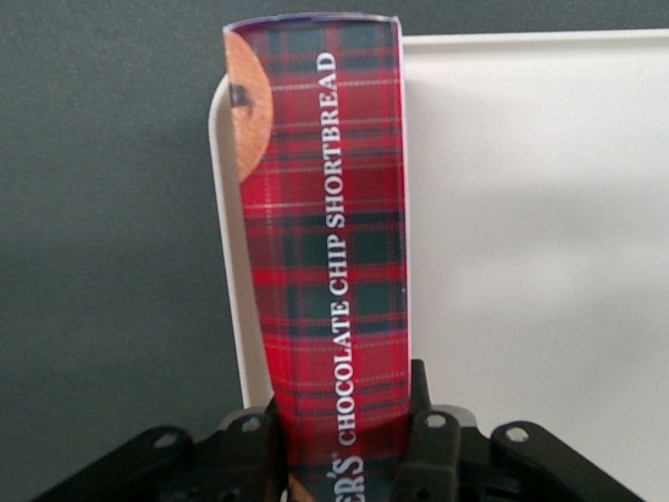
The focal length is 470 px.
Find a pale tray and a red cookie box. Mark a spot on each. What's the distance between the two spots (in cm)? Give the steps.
Pale tray: at (580, 257), depth ≈ 22.4 cm
Red cookie box: at (324, 257), depth ≈ 11.4 cm
Difference across the image ≈ 10.7 cm
Depth difference = 22.4 - 11.4 = 11.0 cm
Distance = √(difference across the image² + depth difference²) = √(10.7² + 11.0²) = 15.3 cm
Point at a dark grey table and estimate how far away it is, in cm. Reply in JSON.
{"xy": [104, 231], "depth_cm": 20.3}
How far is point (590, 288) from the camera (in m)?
0.229
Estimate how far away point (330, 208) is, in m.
0.112
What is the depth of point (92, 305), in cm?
21.0
